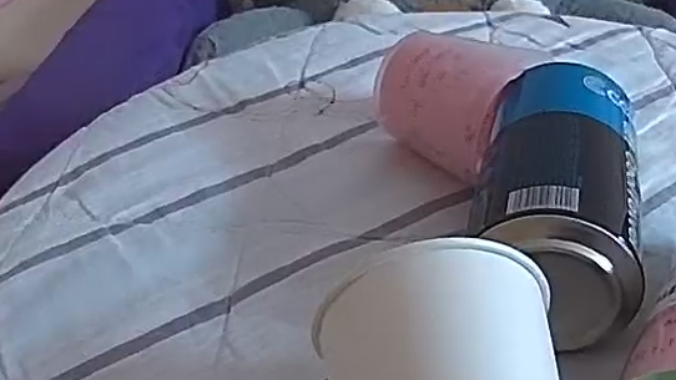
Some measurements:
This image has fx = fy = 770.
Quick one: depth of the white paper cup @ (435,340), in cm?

19.5 centimeters

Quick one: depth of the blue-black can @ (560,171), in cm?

25.1 centimeters

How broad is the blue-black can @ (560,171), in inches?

2.3 inches

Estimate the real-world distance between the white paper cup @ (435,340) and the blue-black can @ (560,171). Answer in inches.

3.4 inches

